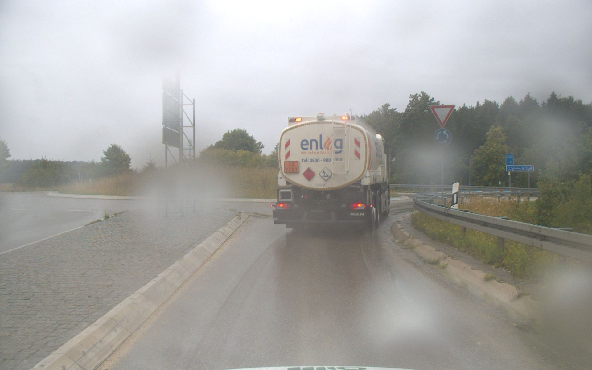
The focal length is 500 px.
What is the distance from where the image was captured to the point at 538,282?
694cm

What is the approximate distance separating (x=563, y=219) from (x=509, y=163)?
3061cm

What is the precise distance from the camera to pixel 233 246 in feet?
36.2

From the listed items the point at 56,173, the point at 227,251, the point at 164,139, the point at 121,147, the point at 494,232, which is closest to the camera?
the point at 494,232

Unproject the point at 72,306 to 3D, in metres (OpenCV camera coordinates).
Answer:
(-2.35, 1.22, 5.13)

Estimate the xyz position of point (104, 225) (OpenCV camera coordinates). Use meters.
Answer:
(-5.23, 1.12, 13.30)

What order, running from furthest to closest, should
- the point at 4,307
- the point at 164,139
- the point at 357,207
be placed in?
the point at 164,139 → the point at 357,207 → the point at 4,307

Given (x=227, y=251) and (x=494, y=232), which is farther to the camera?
(x=227, y=251)

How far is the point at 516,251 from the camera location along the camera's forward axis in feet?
27.3

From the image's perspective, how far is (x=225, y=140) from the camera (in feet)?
42.1

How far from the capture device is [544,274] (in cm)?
710

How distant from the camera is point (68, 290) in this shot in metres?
5.89

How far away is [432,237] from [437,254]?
3.65ft

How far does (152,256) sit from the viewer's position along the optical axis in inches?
334

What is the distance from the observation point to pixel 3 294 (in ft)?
18.7

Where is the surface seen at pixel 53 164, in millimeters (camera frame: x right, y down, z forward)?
(-28497, -1952, 57258)

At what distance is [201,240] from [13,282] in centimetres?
452

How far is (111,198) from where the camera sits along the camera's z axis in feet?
90.4

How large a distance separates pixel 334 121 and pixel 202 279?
6.24m

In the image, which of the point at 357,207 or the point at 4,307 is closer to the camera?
the point at 4,307

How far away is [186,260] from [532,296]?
5253 millimetres

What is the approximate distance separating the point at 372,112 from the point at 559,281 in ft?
22.1

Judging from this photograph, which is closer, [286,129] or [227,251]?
[227,251]
